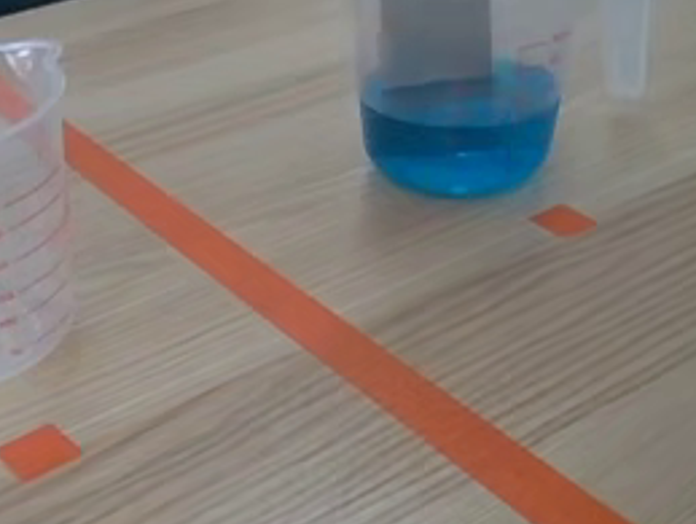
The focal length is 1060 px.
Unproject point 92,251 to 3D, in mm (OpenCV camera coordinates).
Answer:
(-98, -4, 400)

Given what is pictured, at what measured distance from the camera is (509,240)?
0.401 metres

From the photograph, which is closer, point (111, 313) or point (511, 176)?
point (111, 313)

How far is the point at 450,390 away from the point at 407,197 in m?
0.128

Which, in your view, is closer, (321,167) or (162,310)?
(162,310)

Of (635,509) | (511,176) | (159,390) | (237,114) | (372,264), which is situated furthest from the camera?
(237,114)

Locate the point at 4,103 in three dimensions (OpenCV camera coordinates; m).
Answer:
(-0.111, -0.051, 0.339)

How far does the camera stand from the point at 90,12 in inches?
25.45

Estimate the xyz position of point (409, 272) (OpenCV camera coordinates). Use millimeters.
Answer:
(21, 4, 383)

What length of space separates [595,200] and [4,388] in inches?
9.35

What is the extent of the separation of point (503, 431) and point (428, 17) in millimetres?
154

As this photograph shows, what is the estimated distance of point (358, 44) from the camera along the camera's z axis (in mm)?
411

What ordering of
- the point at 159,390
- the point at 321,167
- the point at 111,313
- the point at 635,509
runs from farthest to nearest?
the point at 321,167, the point at 111,313, the point at 159,390, the point at 635,509

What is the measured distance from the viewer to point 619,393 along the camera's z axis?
32.1cm

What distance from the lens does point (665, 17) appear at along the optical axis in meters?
0.611

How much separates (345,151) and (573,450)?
0.208 m

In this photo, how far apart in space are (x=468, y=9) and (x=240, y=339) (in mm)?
139

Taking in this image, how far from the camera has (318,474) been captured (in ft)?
0.956

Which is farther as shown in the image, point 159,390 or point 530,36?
point 530,36

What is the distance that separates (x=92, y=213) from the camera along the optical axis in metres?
0.426

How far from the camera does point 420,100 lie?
401 mm

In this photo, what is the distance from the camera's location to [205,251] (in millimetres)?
399

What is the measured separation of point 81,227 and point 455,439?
0.187 metres
